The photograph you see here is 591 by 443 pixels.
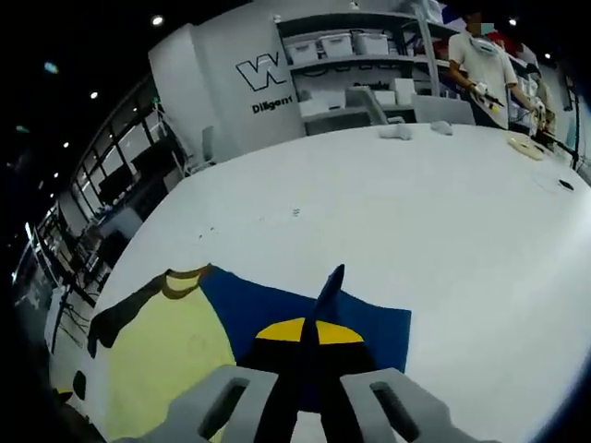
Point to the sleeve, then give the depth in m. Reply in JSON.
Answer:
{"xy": [267, 315], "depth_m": 0.220}

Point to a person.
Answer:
(485,65)

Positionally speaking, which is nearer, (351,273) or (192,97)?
(351,273)

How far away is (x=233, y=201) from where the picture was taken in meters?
0.486

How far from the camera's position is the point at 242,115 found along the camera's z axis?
2057mm

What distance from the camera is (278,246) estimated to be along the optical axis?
31.2 centimetres

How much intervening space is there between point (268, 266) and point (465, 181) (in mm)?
450

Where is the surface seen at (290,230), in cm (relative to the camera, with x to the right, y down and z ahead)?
(-2.8, -0.2, 33.8)

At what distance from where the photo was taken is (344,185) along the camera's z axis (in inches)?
16.08

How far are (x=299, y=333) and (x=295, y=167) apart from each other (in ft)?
1.721

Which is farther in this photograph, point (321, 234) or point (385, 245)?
point (321, 234)

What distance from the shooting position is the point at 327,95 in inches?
65.48

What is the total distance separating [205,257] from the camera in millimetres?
340

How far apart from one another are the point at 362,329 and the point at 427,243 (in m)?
0.155

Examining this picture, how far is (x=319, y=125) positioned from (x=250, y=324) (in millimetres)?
2193

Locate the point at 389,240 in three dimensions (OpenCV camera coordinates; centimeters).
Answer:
(12.0, 1.3, 26.5)

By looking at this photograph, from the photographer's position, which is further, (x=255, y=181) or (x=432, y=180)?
(x=255, y=181)

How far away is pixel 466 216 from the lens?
0.251 metres

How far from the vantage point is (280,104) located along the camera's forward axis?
6.602 ft

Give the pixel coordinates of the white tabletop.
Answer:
(481, 240)
